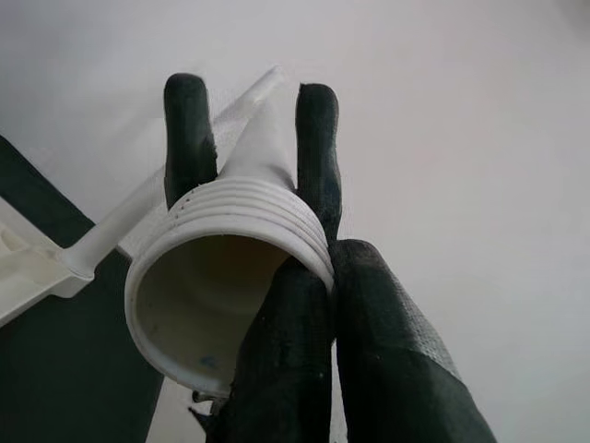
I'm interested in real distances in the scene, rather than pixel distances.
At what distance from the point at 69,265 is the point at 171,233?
1.497 ft

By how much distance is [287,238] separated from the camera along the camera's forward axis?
74mm

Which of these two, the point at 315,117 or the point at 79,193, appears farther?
the point at 79,193

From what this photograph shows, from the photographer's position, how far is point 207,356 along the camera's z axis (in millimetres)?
91

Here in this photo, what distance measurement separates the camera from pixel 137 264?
0.242ft

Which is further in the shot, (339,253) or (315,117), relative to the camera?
(315,117)

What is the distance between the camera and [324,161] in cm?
12.9

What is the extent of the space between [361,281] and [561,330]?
95.9 centimetres

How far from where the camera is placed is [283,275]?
72mm

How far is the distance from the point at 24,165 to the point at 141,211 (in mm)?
396

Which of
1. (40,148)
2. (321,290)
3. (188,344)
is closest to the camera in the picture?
(321,290)

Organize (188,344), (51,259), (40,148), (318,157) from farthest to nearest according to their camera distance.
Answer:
(40,148) → (51,259) → (318,157) → (188,344)

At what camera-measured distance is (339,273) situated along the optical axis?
7.8 cm

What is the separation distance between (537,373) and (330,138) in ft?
3.040

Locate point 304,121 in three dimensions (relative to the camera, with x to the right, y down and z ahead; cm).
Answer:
(0.2, -3.6, 13.4)

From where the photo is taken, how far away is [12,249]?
409 millimetres

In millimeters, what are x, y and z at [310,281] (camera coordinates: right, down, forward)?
(2, 11, 70)

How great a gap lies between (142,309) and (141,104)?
2.469ft

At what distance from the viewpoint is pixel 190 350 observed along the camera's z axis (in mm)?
90

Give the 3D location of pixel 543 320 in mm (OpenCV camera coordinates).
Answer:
(526, 212, 812)

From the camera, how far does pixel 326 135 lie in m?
0.132

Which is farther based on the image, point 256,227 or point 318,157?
point 318,157
